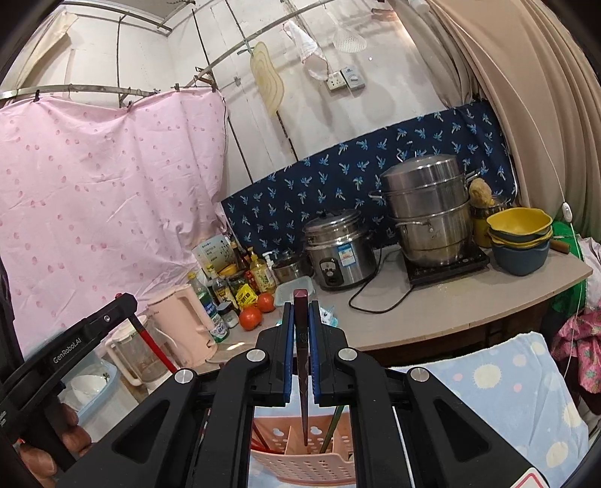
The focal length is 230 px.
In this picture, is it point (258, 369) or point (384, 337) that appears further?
point (384, 337)

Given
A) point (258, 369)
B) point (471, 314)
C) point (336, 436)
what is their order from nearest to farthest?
point (258, 369) < point (336, 436) < point (471, 314)

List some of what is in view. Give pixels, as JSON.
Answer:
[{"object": "dark maroon chopstick", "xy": [302, 383]}, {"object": "blue spotted cloth", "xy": [500, 379]}]

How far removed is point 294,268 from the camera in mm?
1043

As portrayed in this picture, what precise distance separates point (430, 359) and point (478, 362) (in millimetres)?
172

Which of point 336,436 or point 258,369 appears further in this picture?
point 336,436

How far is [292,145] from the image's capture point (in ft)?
3.591

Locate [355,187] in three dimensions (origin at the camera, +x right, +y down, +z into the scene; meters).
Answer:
(0.233, -0.281, 0.971)

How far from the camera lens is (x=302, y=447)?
0.852 ft

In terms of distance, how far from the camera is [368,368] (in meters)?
0.068

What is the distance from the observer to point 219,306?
88.8cm

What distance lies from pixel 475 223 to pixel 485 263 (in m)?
0.204

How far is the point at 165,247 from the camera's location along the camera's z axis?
0.842 meters

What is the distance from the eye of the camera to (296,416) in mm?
260

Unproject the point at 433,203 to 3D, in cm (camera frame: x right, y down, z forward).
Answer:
(36.3, -13.6, 56.2)

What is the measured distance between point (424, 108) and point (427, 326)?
0.976 meters

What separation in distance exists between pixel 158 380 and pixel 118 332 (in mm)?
176

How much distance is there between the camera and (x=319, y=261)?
0.832 metres
